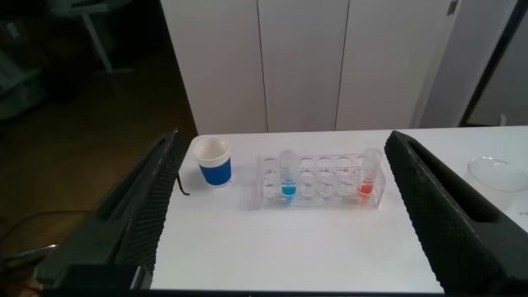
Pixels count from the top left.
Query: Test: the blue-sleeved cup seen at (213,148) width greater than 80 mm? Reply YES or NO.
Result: NO
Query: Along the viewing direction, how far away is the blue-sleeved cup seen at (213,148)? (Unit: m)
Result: Approximately 0.567 m
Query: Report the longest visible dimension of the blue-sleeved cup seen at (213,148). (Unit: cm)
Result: Approximately 10.5 cm
